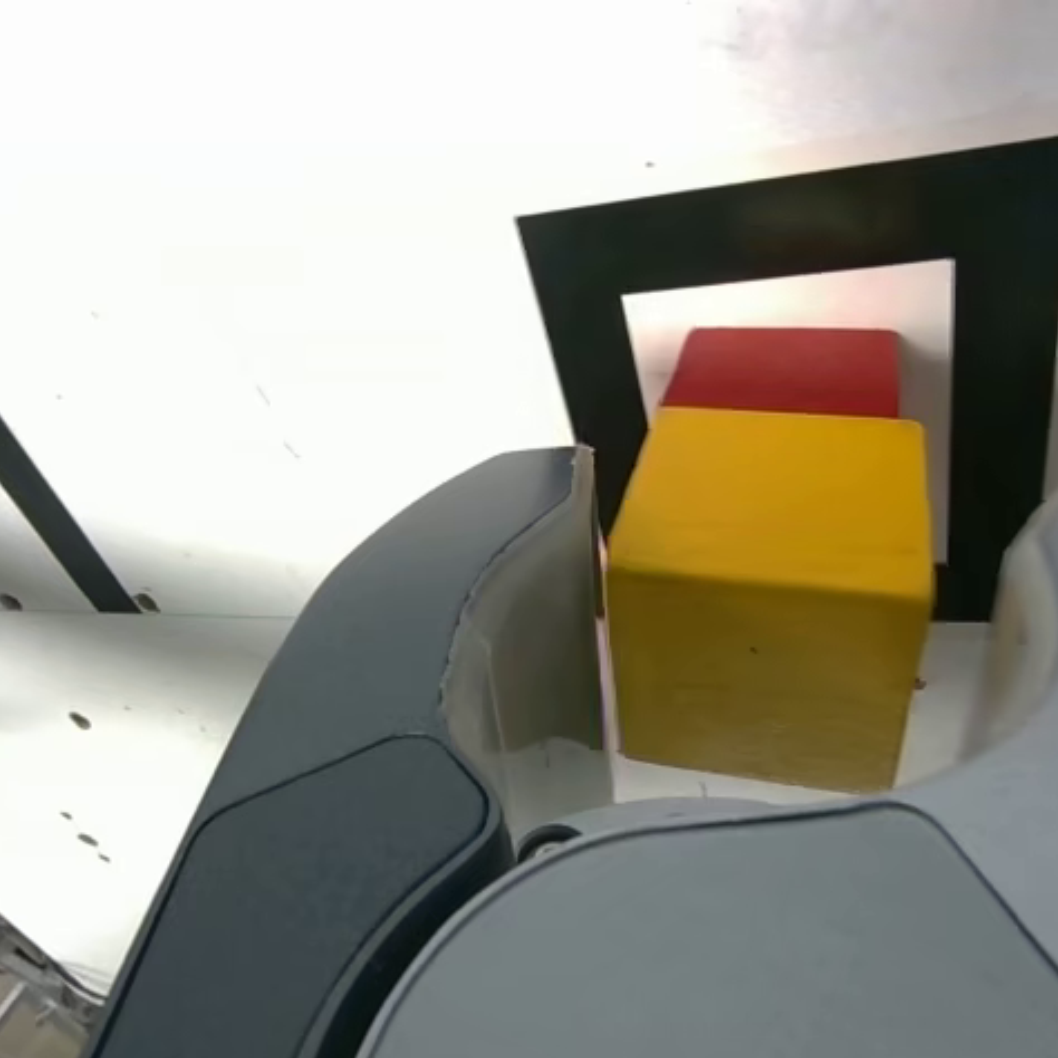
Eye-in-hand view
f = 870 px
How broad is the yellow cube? 1.6 in
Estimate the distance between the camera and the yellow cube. 4.4 in
